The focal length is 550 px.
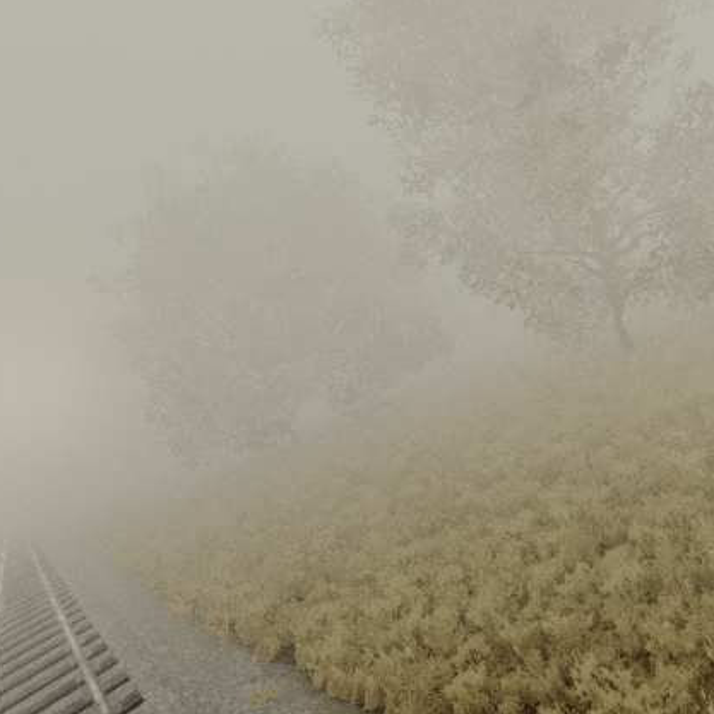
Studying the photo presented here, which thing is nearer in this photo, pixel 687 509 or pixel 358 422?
pixel 687 509

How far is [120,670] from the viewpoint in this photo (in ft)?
33.0

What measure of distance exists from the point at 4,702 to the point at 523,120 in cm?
1955

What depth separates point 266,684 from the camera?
766 cm

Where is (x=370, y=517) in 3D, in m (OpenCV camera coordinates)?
(0.40, 4.16, 13.83)

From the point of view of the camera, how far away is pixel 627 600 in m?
6.36

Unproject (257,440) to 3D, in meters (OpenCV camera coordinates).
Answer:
(-5.11, 4.57, 29.62)

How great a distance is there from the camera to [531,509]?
10129 mm

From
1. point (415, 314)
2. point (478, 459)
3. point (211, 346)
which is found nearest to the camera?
point (478, 459)

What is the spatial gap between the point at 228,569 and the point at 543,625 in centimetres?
1069

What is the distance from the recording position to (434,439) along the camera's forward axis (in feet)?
61.4

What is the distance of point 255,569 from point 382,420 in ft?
55.1

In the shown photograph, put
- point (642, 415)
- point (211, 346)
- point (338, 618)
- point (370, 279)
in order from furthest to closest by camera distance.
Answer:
point (370, 279)
point (211, 346)
point (642, 415)
point (338, 618)

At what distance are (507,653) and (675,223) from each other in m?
17.8

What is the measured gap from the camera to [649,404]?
1331 centimetres

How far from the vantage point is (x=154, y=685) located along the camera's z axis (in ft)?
29.0

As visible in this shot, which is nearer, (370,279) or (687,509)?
(687,509)

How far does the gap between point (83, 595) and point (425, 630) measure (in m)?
14.1

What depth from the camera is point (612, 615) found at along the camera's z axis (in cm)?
603

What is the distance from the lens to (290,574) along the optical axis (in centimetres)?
1163

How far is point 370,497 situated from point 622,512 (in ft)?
27.9

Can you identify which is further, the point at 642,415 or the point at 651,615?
the point at 642,415

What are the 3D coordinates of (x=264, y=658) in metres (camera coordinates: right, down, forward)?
(-1.43, 4.80, 8.60)
